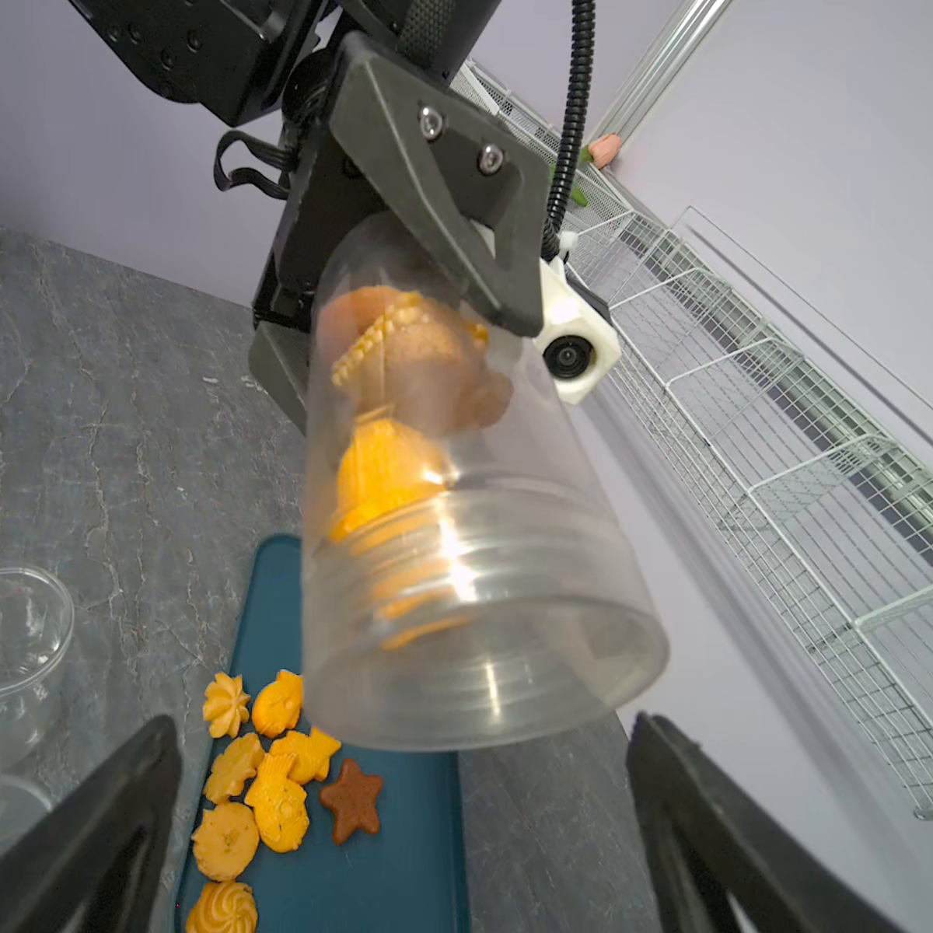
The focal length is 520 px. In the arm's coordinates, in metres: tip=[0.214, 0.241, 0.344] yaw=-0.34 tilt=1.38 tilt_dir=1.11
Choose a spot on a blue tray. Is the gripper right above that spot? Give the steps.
Blue tray: at (379, 882)
Where the gripper would land: (405, 752)
Offset right in the picture ≈ 0.184 m (measured parallel to the ground, though from here the point appears left of the landing spot)
Offset up in the picture ≈ 0.069 m (measured parallel to the ground, though from here the point appears below the landing spot)
Picture right, in the arm's axes = (cos(yaw), sin(yaw)) = (cos(-0.34), sin(-0.34)) = (0.943, -0.333)
Picture up, in the arm's axes = (-sin(yaw), cos(yaw)) = (0.333, 0.943)
Move = offset right · picture right + offset up · picture up = 0.184 · (0.943, -0.333) + 0.069 · (0.333, 0.943) = (0.196, 0.004) m
New position = tip + move = (0.214, 0.241) + (0.196, 0.004) = (0.410, 0.245) m
Length of the move = √(0.196² + 0.004²) = 0.196 m
Lined up (within 0.02 m)? 0.196 ≥ 0.02, so no
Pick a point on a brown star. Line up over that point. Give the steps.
Brown star: at (348, 794)
Where the gripper would land: (405, 752)
Offset right in the picture ≈ 0.143 m (measured parallel to the ground, though from here the point appears left of the landing spot)
Offset up in the picture ≈ 0.111 m (measured parallel to the ground, though from here the point appears below the landing spot)
Picture right, in the arm's axes = (cos(yaw), sin(yaw)) = (cos(-0.34), sin(-0.34)) = (0.943, -0.333)
Picture up, in the arm's axes = (-sin(yaw), cos(yaw)) = (0.333, 0.943)
Move = offset right · picture right + offset up · picture up = 0.143 · (0.943, -0.333) + 0.111 · (0.333, 0.943) = (0.172, 0.057) m
New position = tip + move = (0.214, 0.241) + (0.172, 0.057) = (0.386, 0.298) m
Length of the move = √(0.172² + 0.057²) = 0.181 m
Lined up before the move (within 0.02 m)? 0.181 ≥ 0.02, so no
